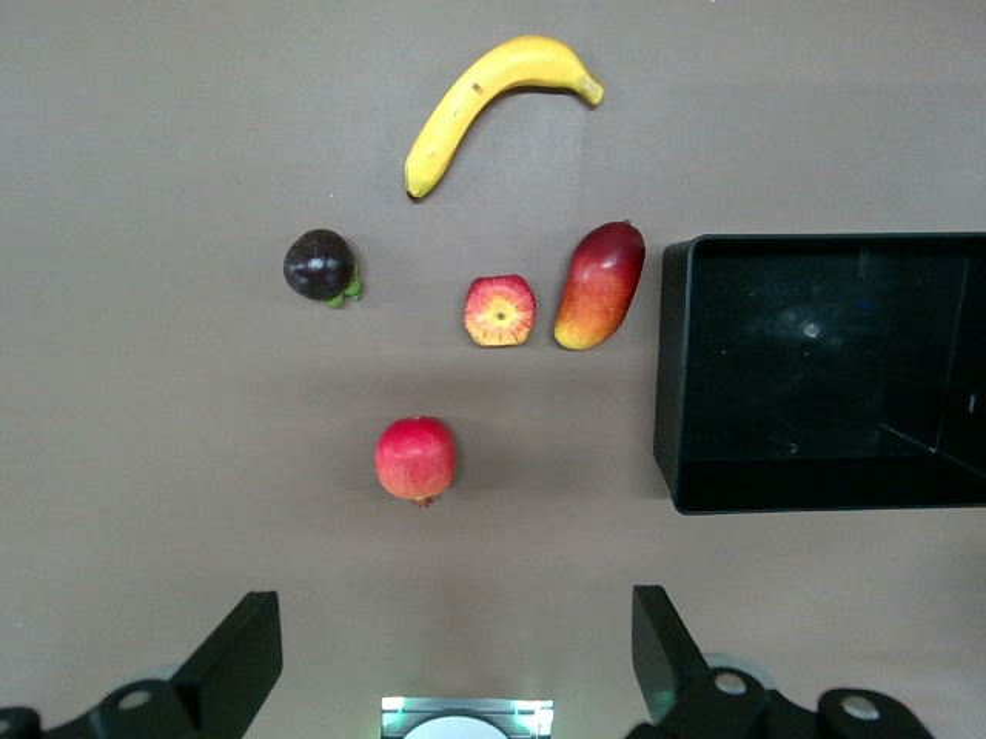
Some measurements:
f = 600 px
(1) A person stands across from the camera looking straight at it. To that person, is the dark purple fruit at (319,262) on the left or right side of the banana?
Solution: right
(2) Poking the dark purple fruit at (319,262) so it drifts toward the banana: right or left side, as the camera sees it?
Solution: left
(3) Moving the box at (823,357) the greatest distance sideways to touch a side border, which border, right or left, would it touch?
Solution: left
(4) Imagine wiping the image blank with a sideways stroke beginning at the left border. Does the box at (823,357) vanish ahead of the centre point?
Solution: no
